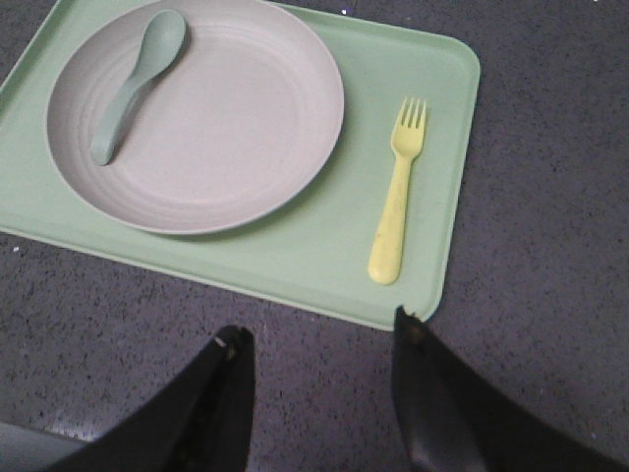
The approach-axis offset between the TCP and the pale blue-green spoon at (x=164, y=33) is 34.8 cm.
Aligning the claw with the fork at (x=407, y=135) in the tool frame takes 7.2 cm to the right and 0.2 cm up.
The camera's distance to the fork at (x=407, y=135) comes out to 38.8 cm.
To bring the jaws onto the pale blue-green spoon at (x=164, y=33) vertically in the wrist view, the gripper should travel 7.7 cm up.
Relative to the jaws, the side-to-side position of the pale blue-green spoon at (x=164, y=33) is 13.1 cm to the left.
